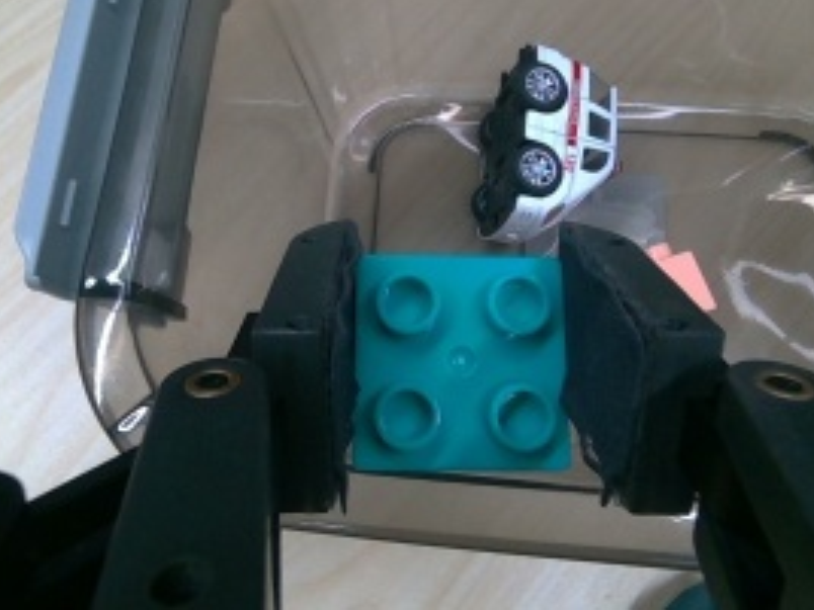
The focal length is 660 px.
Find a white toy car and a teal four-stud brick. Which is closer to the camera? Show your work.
White toy car: pixel (548, 141), depth ≈ 20.4 cm
Teal four-stud brick: pixel (457, 365), depth ≈ 10.4 cm
Compare the depths: 10.4 < 20.4
Closer to the camera: teal four-stud brick
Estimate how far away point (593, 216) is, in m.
0.243
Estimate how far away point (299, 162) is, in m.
0.211
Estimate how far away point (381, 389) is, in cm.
10.1
